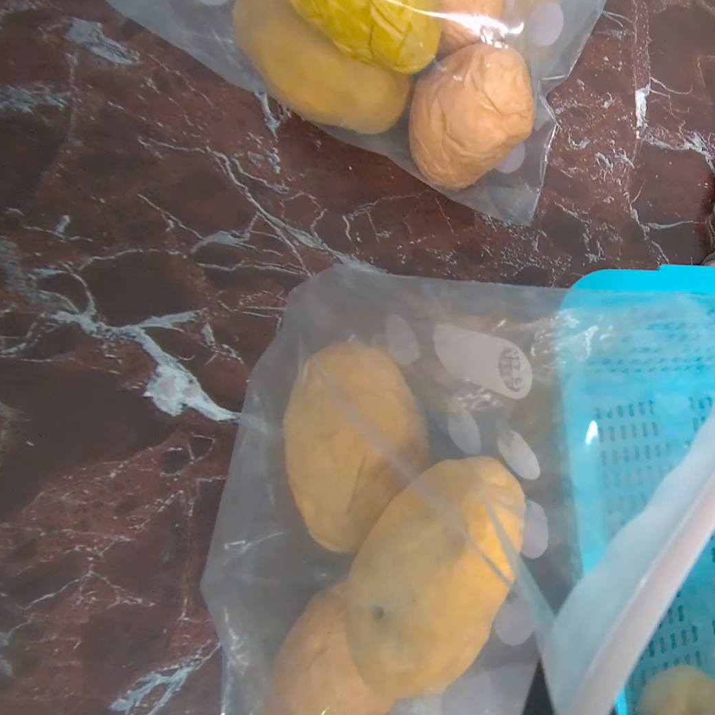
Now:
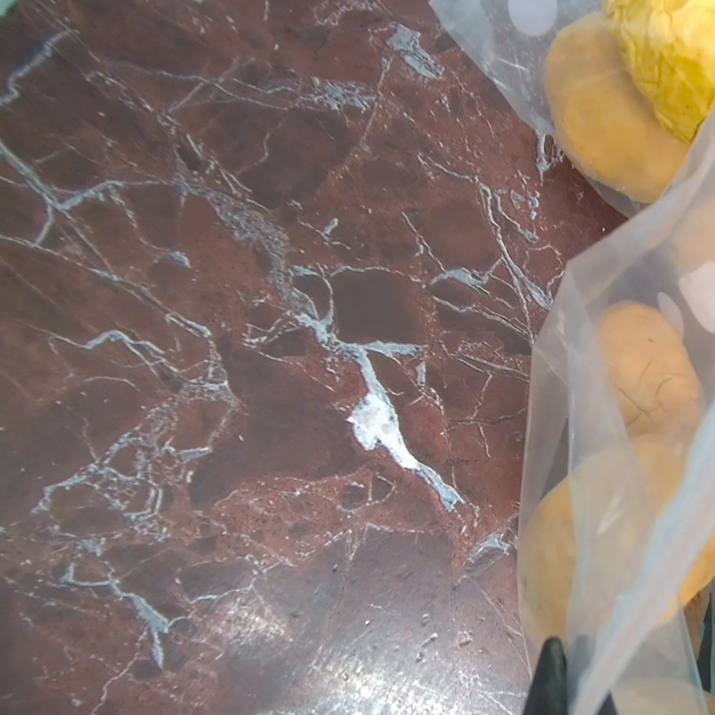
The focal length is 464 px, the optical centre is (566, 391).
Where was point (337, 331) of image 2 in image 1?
[105, 319]
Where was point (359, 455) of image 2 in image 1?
[168, 422]
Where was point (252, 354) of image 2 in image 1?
[14, 363]
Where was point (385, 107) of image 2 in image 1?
[85, 100]
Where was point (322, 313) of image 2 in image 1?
[82, 306]
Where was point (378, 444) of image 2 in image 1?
[184, 407]
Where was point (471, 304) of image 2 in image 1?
[240, 261]
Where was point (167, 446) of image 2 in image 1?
out of view
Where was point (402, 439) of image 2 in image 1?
[208, 397]
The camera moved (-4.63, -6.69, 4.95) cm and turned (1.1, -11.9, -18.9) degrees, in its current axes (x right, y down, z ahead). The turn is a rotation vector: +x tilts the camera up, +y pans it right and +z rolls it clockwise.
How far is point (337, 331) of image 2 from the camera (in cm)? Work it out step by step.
Match in image 1: (105, 319)
Lens distortion: small
Without the rotation = (105, 319) rotated by (-1.1, 11.9, 18.9) degrees = (303, 229)
Shift in y = 229 − 331 = -102 px
Pixels from centre = 229 − 391 = -162 px
Depth = (focal length × move down − pixels from centre × move ahead) / shift = (464 × (-6.69) − (-162) × 4.95) / (-102) = (-3104.16 − (-801.9)) / (-102) = -2302.26 / (-102) = 22.6 cm
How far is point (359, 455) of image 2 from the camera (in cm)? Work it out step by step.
Match in image 1: (168, 422)
Lens distortion: small
Without the rotation = (168, 422) rotated by (-1.1, 11.9, 18.9) degrees = (319, 327)
Shift in y = 327 − 455 = -128 px
Pixels from centre = 327 − 391 = -64 px
Depth = (focal length × move down − pixels from centre × move ahead) / shift = (464 × (-6.69) − (-64) × 4.95) / (-128) = (-3104.16 − (-316.8)) / (-128) = -2787.36 / (-128) = 21.8 cm
